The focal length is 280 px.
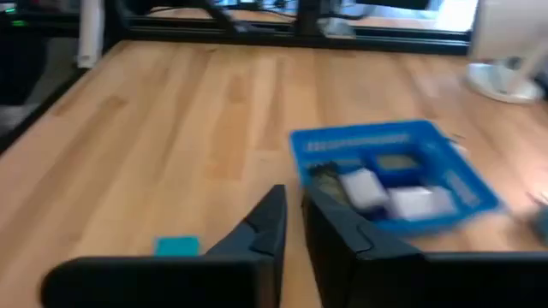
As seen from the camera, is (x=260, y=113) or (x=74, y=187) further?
(x=260, y=113)

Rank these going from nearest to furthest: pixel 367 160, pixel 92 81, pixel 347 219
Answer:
1. pixel 347 219
2. pixel 367 160
3. pixel 92 81

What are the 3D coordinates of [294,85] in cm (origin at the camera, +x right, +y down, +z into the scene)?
(3.5, -10.4, 43.6)

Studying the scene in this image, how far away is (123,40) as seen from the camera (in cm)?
53.0

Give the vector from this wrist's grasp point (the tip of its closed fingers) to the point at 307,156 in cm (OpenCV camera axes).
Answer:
(2.5, -1.3, 16.9)

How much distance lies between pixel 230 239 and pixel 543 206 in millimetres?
329

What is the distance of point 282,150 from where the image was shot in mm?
335

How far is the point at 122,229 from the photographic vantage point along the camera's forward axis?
255mm

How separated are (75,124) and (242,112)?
215mm

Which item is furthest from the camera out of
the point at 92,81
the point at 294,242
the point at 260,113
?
the point at 92,81

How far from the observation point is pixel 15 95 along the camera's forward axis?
0.40 meters

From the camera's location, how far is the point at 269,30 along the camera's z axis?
1.757ft

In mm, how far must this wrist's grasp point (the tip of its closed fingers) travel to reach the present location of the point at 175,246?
163

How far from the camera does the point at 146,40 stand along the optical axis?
0.53m

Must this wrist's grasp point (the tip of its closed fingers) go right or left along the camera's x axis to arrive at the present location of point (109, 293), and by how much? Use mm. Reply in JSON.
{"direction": "left", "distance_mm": 31}

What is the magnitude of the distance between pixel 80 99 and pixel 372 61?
475 millimetres

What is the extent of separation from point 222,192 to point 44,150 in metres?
0.22

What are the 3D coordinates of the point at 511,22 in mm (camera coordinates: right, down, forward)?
(314, -169, 363)

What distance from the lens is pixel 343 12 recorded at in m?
0.54

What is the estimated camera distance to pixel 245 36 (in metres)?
0.52

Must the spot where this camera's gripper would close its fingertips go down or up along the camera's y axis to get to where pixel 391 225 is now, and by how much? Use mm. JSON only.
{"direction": "down", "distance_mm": 37}

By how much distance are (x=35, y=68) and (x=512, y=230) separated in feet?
2.22

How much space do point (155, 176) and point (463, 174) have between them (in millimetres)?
302

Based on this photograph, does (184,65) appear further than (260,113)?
Yes

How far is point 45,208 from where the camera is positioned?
267 mm

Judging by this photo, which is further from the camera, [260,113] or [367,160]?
[260,113]

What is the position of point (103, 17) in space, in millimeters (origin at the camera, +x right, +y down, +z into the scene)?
(-296, -234, 482)
